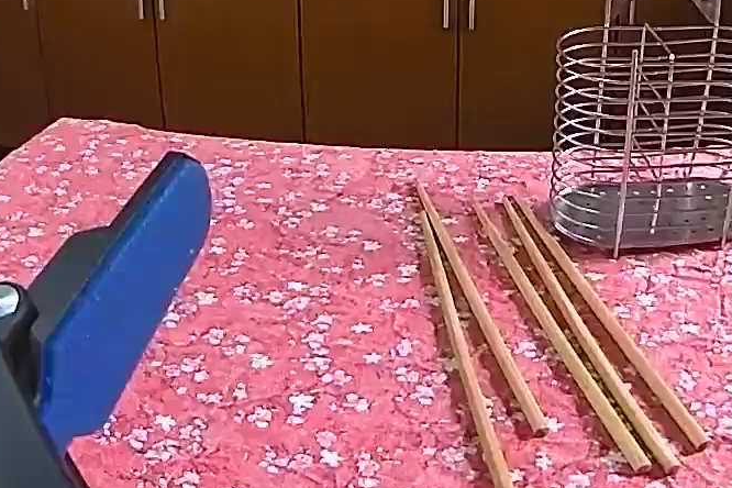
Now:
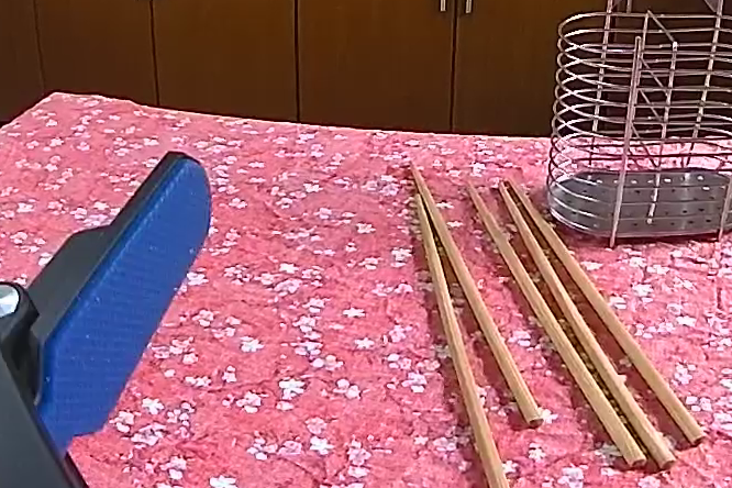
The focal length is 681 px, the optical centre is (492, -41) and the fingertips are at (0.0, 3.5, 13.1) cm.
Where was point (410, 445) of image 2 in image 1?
[418, 456]
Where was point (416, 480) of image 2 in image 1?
out of view
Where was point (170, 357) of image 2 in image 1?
[182, 375]
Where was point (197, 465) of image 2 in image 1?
[209, 479]
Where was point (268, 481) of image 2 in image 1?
out of view
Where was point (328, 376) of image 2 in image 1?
[336, 390]
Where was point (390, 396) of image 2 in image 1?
[398, 408]
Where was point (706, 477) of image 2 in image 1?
[711, 481]
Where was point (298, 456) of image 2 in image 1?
[309, 469]
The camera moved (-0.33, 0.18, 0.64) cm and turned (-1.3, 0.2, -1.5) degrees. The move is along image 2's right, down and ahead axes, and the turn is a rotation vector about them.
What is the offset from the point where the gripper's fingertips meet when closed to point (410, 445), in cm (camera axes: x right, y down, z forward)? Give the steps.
Same point in image 1: (418, 456)
Lens distortion: too large to triangulate
Estimated depth ≈ 22.5 cm
Right of the camera ≈ -3.4 cm
Down from the camera ≈ 20.0 cm
Offset = (right, down, depth) − fingertips = (-3.4, 20.0, 22.5) − (0.0, 3.5, 13.1) = (-3.4, 16.5, 9.4) cm
Between the fingers? no
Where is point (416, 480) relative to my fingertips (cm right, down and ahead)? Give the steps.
Same point in image 1: out of view, so can't triangulate
Estimated depth ≈ 20.5 cm
Right of the camera ≈ -3.0 cm
Down from the camera ≈ 20.2 cm
Offset = (right, down, depth) − fingertips = (-3.0, 20.2, 20.5) − (0.0, 3.5, 13.1) = (-3.0, 16.7, 7.4) cm
Between the fingers? no
